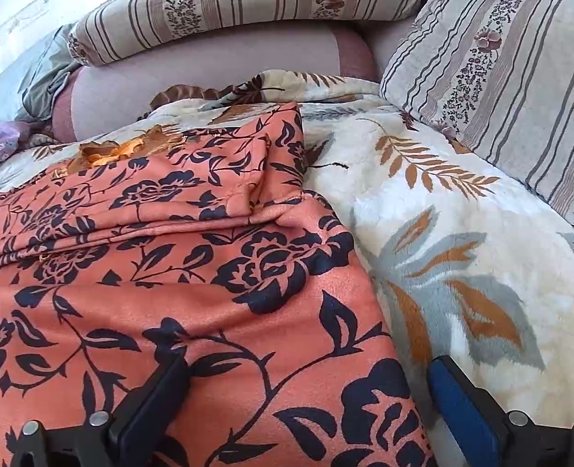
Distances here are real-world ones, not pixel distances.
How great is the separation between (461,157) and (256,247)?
0.292 meters

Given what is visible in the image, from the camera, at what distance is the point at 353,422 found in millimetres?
76

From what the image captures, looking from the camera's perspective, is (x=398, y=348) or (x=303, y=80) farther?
(x=303, y=80)

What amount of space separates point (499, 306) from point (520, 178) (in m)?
0.248

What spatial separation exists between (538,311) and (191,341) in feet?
0.596

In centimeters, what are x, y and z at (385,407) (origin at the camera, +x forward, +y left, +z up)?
(7.7, -3.2, -5.7)

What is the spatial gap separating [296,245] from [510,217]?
7.40 inches

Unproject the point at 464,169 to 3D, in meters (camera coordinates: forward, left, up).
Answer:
(0.271, -0.195, 0.078)

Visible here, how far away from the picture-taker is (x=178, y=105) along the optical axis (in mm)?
498

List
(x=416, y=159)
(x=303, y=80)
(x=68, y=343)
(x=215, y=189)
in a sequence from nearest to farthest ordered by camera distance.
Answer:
1. (x=68, y=343)
2. (x=215, y=189)
3. (x=416, y=159)
4. (x=303, y=80)

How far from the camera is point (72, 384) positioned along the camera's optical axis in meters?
0.085

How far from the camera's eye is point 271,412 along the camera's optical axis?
8.3 cm

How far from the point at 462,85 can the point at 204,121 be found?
406mm

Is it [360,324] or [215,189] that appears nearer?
[360,324]

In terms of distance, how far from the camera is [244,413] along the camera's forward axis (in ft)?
0.275

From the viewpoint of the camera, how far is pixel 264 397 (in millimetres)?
88

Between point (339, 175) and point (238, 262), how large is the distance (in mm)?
124

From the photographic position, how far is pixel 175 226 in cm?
17.8

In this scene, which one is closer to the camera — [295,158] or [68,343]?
[68,343]

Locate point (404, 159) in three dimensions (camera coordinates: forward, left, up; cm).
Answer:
(27.9, -12.2, 8.2)

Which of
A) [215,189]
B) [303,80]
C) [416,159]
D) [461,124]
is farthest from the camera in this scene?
[303,80]

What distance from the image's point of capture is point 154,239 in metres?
0.178

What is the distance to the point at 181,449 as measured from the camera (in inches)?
2.84
